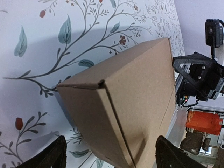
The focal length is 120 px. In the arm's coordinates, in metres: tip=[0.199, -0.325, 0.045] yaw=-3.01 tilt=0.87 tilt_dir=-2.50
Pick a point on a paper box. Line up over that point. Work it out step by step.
Paper box: at (140, 94)
Spot straight below the gripper: (111, 143)
Error right in the picture ~ 0.015 m
Error up in the picture ~ 0.042 m
Picture right, in the arm's axes = (cos(yaw), sin(yaw)) = (cos(-3.01), sin(-3.01)) = (-0.991, -0.131)
Picture up, in the arm's axes = (-sin(yaw), cos(yaw)) = (0.131, -0.991)
Move = error right * picture right + error up * picture up = 0.015 * (-0.991, -0.131) + 0.042 * (0.131, -0.991) = (-0.009, -0.044) m
New position = tip + move = (0.199, -0.325) + (-0.009, -0.044) = (0.190, -0.369) m
Length of the move = sqrt((-0.009)**2 + (-0.044)**2) = 0.045 m
Already lined up (within 0.02 m)? 0.045 >= 0.02, so no
